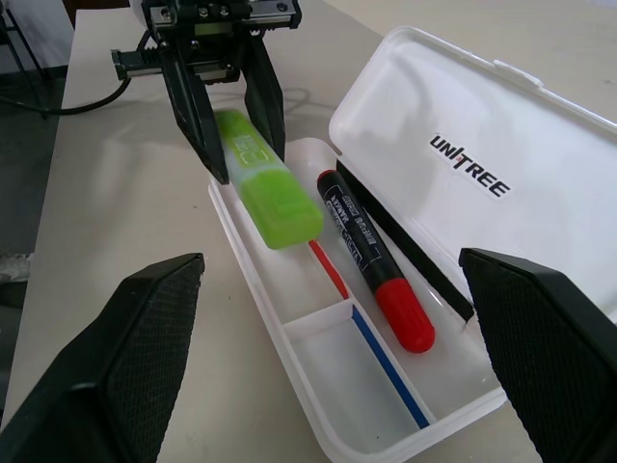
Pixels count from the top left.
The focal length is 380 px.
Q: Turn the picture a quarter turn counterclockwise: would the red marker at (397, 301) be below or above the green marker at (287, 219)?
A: above
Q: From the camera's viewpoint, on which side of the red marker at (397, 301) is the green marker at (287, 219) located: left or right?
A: left
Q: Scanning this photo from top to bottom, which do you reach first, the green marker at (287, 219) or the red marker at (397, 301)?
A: the green marker
